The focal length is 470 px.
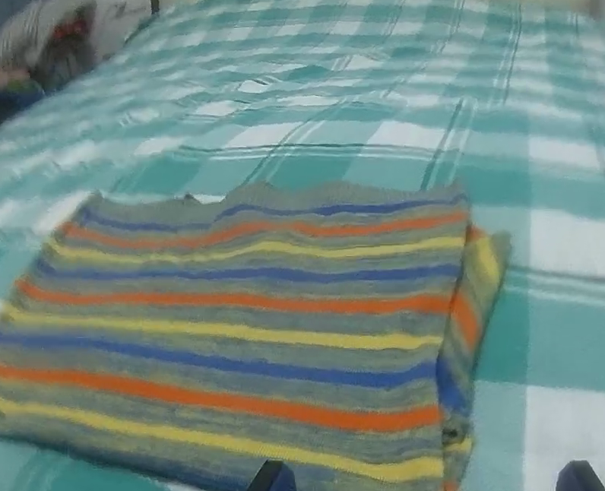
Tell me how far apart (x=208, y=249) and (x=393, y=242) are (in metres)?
0.144

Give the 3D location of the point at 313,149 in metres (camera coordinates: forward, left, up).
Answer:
(0.490, -0.008, 0.101)

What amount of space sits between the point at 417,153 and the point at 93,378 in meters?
0.351

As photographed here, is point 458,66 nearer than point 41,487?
No

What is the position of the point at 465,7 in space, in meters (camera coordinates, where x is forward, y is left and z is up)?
(1.210, -0.422, 0.730)

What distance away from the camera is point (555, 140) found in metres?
0.460

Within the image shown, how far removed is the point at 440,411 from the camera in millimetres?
210

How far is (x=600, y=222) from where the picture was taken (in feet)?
1.041

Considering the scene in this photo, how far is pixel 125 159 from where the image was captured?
607 millimetres

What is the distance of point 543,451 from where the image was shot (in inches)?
7.16

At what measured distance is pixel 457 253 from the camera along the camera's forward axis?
0.983 ft

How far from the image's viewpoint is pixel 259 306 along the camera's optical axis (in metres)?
0.299

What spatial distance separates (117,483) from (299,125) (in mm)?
455

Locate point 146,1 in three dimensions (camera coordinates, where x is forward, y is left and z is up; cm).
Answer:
(192.6, 79.7, 116.7)

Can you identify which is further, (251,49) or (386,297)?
(251,49)

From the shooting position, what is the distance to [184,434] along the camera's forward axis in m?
0.227

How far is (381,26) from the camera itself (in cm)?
121.1

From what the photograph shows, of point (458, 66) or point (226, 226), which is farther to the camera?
point (458, 66)

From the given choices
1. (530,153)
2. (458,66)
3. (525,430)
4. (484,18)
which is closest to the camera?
(525,430)

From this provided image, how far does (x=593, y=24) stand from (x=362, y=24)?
678mm

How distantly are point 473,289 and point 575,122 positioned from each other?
39.2 centimetres

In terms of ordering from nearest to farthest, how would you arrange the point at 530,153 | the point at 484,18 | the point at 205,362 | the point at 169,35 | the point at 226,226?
the point at 205,362 → the point at 226,226 → the point at 530,153 → the point at 484,18 → the point at 169,35

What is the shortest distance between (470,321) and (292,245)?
5.55 inches
